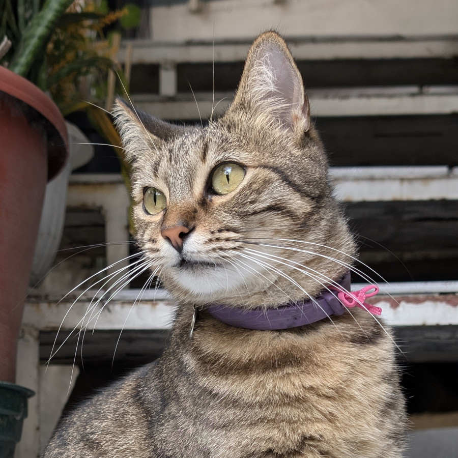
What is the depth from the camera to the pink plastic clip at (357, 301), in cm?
71.0
